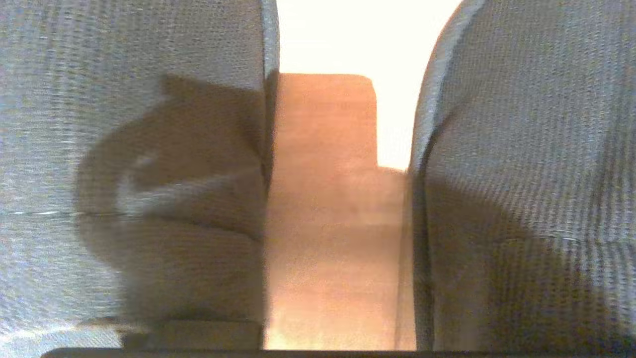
- Depth to the spot at pixel (343,67), please.
Options: 4.2 in | 16.4 in | 32.6 in | 8.3 in
- 4.2 in
- distance camera the spot at pixel (370,52)
Options: 4.1 in | 2.3 in
- 4.1 in
- I want to know how far the spot at pixel (415,30) is from the camera.
Options: 4.1 in | 6.4 in | 9.9 in
- 4.1 in
